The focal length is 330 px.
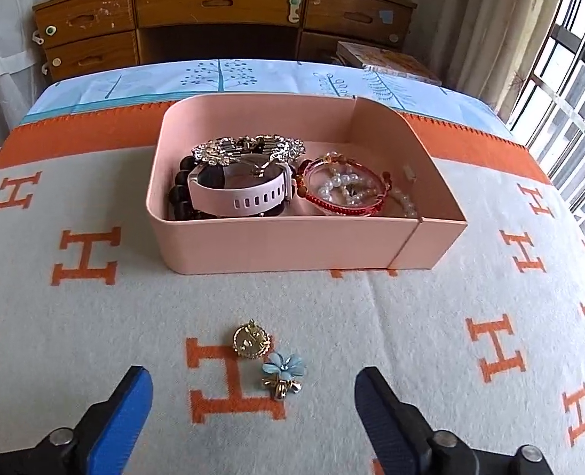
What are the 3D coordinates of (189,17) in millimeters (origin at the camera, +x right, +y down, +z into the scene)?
(-272, -675, 789)

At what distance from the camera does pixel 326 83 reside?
0.36m

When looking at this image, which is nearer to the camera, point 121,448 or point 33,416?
point 121,448

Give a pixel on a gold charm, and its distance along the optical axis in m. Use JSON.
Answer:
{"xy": [250, 339], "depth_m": 0.158}

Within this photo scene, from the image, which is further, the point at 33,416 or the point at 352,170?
the point at 352,170

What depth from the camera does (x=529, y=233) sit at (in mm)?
263

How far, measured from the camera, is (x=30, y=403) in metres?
0.12

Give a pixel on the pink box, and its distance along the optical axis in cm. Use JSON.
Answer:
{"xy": [294, 246], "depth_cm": 17.2}

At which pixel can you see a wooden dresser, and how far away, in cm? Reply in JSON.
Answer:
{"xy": [220, 17], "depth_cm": 80.7}

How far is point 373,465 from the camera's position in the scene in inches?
5.14

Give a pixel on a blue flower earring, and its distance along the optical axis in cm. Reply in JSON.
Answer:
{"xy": [282, 371], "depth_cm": 14.4}

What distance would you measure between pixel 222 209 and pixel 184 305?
0.183 feet

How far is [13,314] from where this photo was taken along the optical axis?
143mm

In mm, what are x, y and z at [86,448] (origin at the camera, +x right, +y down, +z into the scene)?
(-48, 49, 54)

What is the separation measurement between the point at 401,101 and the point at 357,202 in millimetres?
226

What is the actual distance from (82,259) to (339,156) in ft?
0.64

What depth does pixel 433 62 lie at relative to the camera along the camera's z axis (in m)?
0.83

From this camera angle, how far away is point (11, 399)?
0.371 ft

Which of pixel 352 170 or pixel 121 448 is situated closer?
pixel 121 448

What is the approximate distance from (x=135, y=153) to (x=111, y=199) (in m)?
0.05

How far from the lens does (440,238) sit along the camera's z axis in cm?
18.2
